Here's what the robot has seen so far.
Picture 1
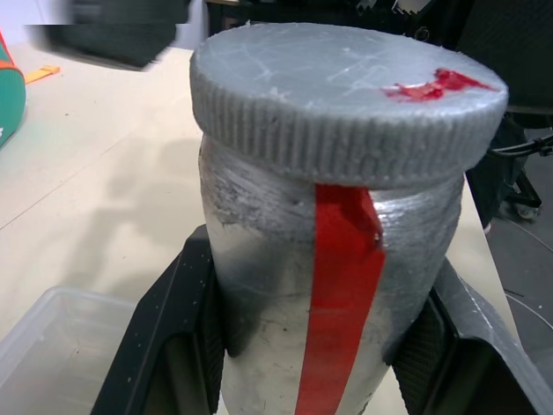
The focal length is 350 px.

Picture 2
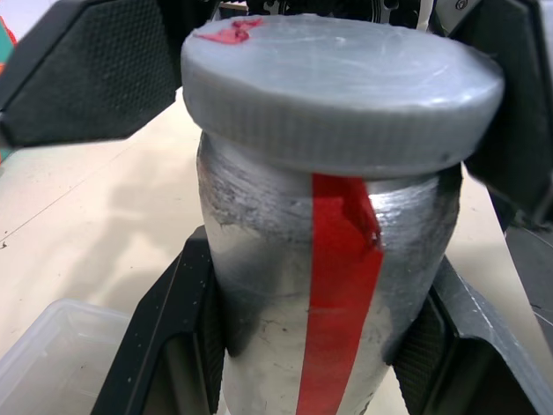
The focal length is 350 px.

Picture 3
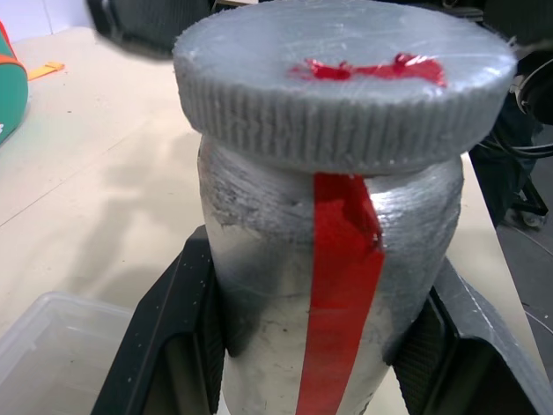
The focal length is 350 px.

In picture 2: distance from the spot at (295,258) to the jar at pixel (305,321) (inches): 0.5
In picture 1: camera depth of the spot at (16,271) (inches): 9.8
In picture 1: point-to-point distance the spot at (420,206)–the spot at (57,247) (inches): 11.5
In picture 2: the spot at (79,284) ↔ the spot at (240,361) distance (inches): 8.4
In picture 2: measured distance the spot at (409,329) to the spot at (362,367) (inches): 0.5
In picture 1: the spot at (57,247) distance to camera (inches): 10.6
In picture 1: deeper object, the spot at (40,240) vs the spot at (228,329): spot at (40,240)
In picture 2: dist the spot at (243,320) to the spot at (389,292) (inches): 1.1
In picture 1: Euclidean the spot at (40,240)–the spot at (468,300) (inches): 12.1
